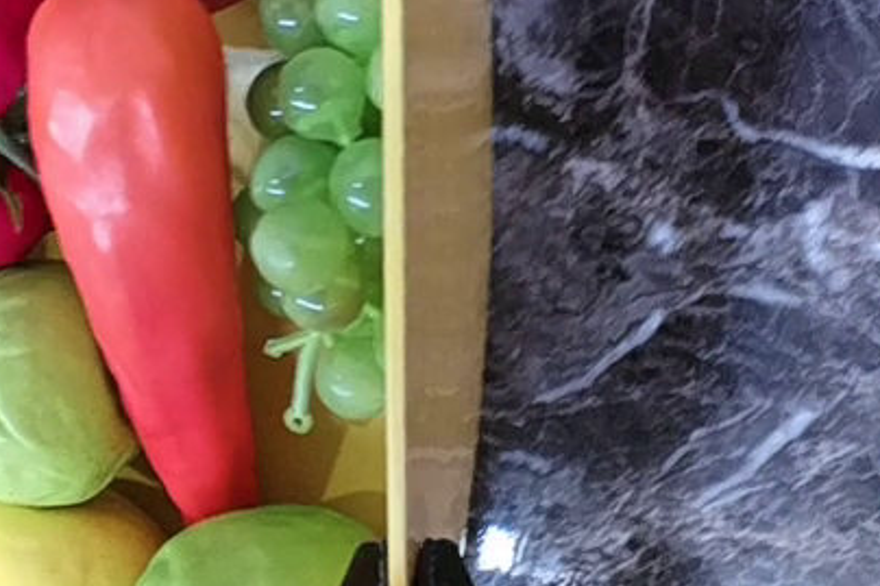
Hand placement for shoving the food at pixel (40, 582) away from the gripper: left or right side of it, from the camera's view?
Right.
If the food at pixel (40, 582) were pushed to the left in the image, would it end up nearer the photo's centre?
No.
